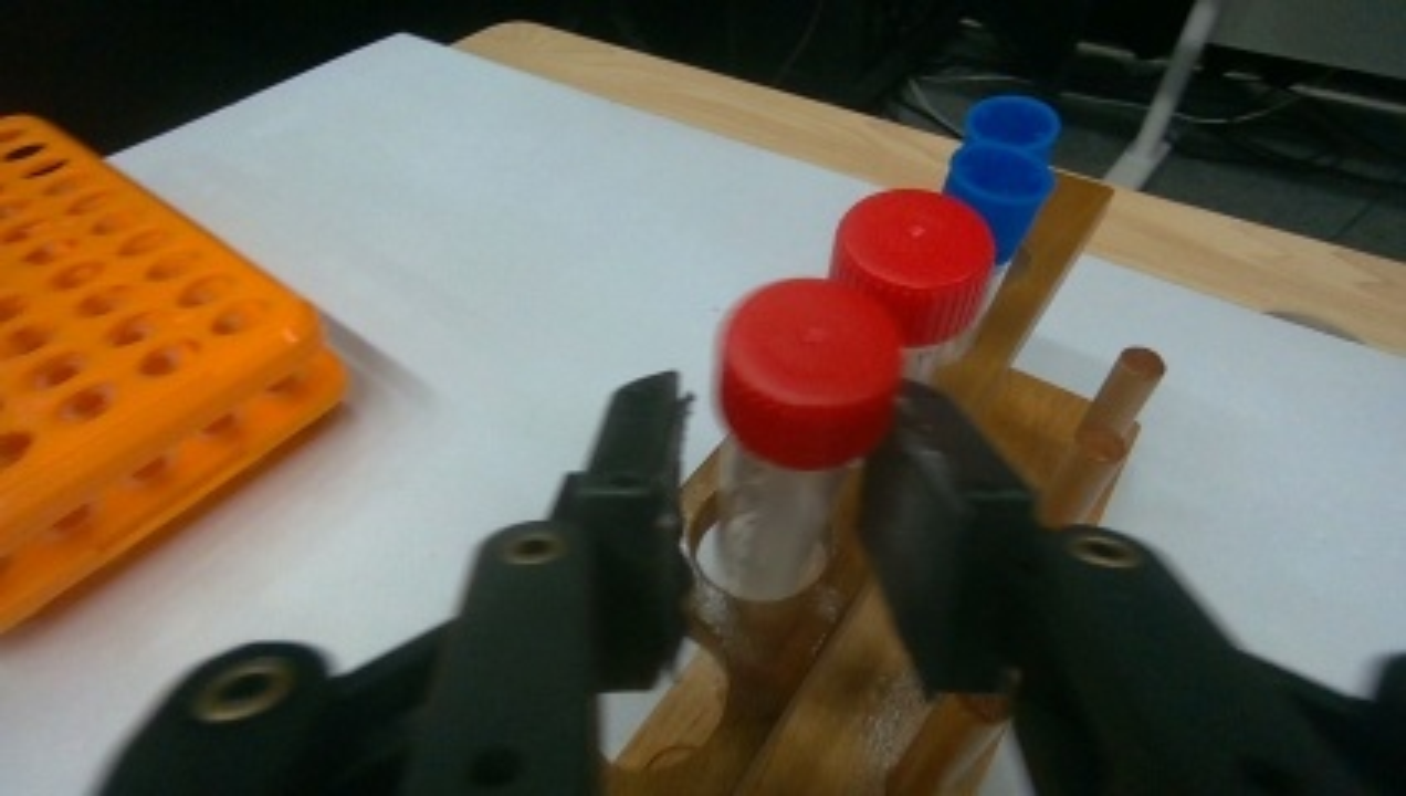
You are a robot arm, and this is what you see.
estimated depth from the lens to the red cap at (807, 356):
2.7in.
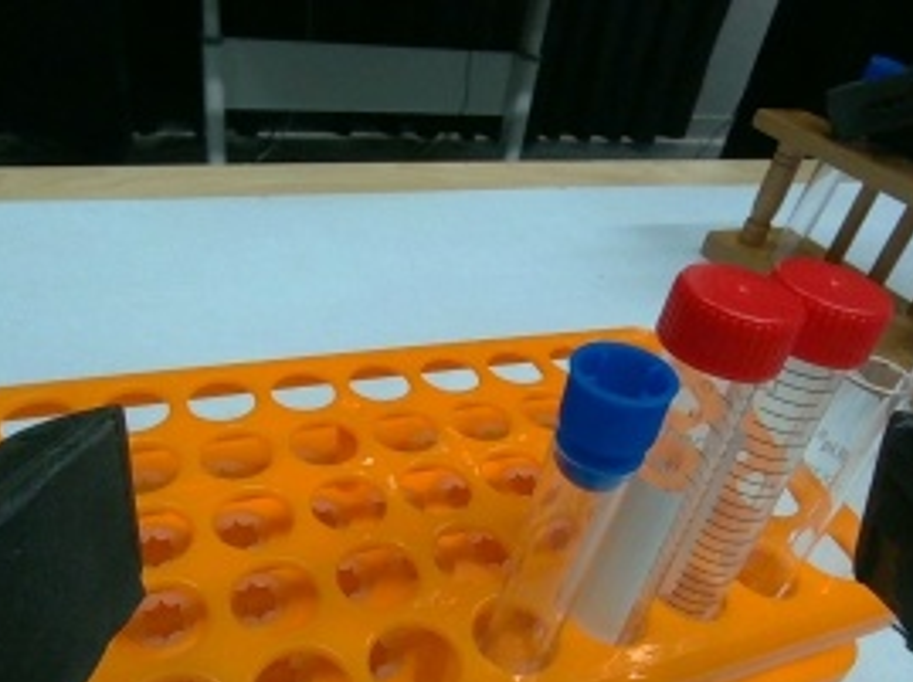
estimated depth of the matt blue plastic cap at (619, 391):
4.4in.
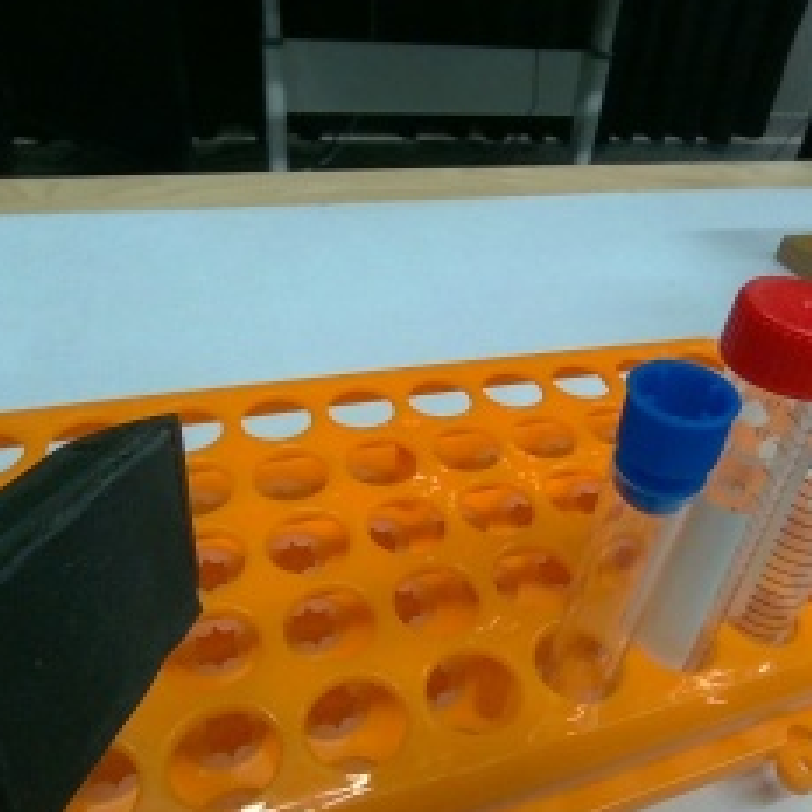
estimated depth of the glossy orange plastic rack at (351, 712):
5.6in.
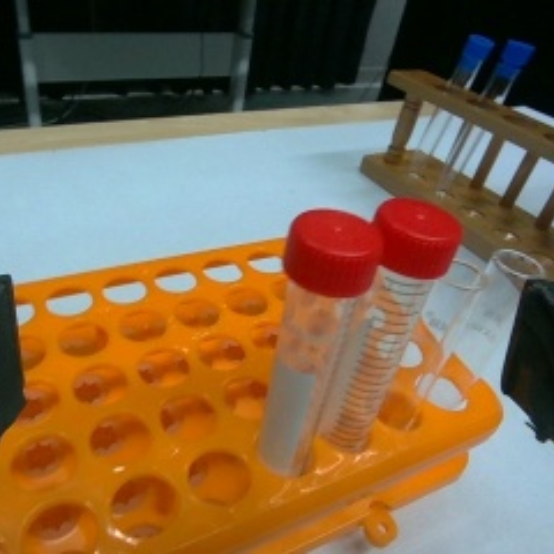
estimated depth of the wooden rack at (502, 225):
14.0in.
